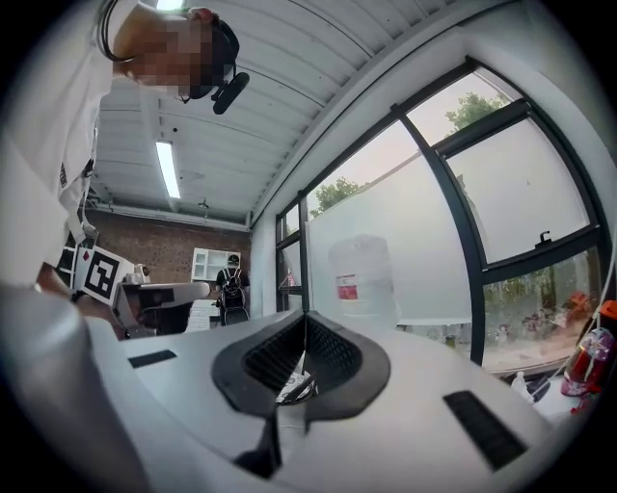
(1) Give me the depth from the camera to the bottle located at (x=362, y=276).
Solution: about 0.53 meters
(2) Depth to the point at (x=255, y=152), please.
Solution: about 1.75 meters
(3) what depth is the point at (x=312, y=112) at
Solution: about 1.29 meters
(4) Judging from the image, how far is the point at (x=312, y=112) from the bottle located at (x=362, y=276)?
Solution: about 1.75 meters
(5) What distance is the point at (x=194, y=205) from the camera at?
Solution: about 2.70 meters
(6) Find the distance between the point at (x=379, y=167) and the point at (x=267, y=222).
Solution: about 2.21 meters
